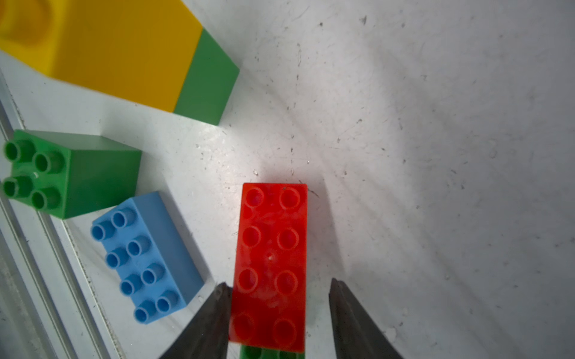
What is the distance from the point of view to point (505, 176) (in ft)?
0.32

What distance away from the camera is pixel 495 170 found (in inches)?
3.81

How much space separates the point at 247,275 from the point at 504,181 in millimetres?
128

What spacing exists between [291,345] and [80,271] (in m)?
0.16

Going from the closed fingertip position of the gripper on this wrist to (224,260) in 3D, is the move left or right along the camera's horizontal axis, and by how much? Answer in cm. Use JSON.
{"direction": "left", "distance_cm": 3.5}

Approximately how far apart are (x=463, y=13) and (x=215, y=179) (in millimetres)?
143

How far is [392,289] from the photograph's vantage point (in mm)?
110

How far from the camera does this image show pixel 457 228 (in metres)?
0.10

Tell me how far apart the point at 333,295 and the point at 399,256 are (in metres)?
0.04

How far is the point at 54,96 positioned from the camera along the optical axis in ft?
0.42

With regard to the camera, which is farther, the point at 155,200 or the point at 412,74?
the point at 155,200

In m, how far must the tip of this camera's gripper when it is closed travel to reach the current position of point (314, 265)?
0.03

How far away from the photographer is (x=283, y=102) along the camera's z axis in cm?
10.8

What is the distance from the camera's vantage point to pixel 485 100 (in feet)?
0.31

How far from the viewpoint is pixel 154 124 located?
4.73 inches

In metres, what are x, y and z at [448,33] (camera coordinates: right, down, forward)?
(0.078, -0.063, 0.093)

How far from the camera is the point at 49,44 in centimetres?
3.9

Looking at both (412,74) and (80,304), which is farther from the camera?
(80,304)

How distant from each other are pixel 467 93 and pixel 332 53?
0.216 ft

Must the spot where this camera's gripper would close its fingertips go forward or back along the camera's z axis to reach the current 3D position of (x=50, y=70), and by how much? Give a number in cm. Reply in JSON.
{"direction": "back", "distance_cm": 5.5}

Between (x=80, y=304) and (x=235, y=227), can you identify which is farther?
(x=80, y=304)

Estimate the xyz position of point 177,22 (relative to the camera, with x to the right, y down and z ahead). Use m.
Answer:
(-0.031, -0.044, 0.060)

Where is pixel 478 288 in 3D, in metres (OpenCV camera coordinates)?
(0.102, 0.052, 0.104)

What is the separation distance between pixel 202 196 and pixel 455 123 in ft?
0.45

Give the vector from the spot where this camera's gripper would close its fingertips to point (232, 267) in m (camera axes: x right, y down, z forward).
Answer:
(-0.029, -0.001, 0.028)
